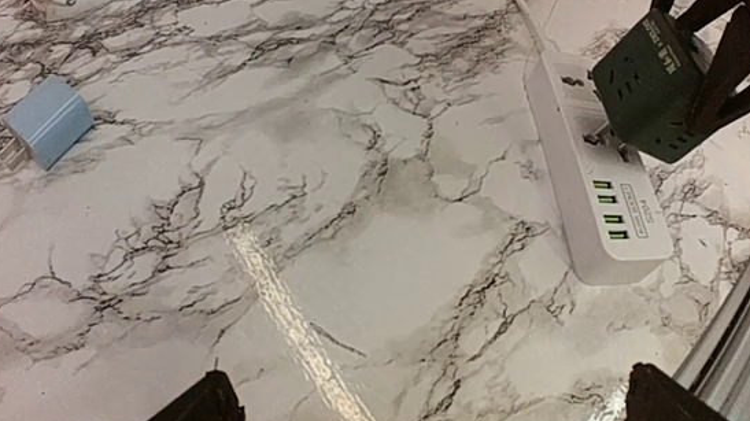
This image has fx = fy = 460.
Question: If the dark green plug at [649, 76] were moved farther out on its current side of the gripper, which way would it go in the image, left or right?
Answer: right

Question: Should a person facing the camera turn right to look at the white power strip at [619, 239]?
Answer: no

